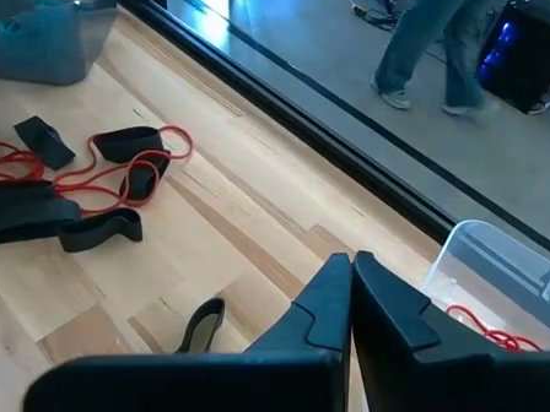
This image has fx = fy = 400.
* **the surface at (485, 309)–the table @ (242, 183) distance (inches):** 9
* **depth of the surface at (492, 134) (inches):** 82
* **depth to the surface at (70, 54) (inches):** 15
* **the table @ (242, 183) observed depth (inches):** 14
